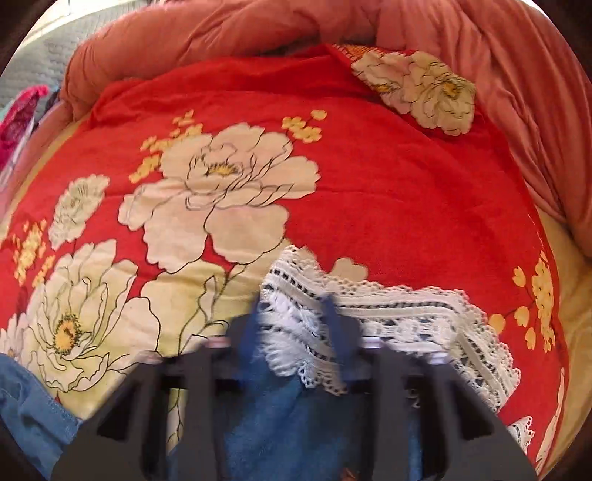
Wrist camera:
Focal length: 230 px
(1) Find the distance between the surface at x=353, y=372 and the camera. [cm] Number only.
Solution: 6.6
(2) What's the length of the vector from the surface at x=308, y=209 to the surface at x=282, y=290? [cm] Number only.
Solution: 6.1
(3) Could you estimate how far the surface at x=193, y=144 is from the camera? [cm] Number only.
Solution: 20.0
